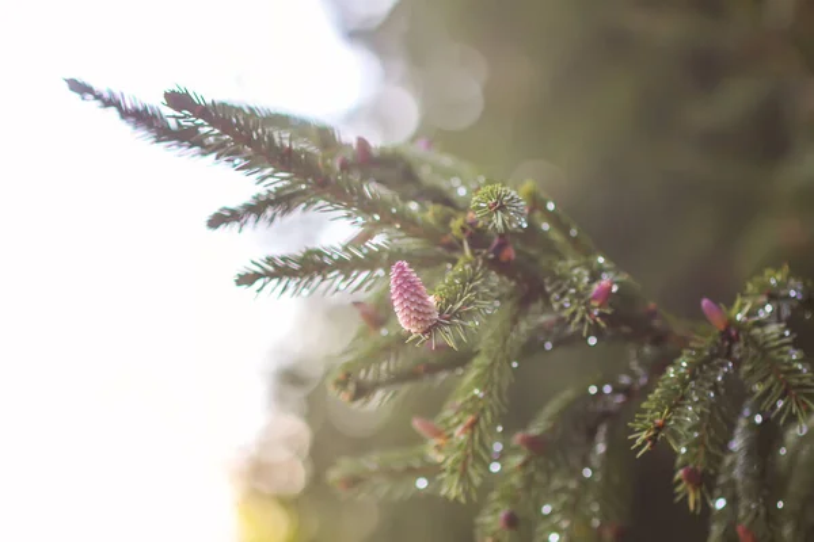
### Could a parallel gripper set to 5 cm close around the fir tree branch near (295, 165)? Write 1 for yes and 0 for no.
1

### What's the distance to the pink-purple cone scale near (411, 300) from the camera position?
About 41.6 cm.

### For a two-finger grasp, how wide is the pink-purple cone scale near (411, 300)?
About 1.7 cm.

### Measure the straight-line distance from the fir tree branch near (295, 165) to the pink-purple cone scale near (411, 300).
About 13.5 cm.

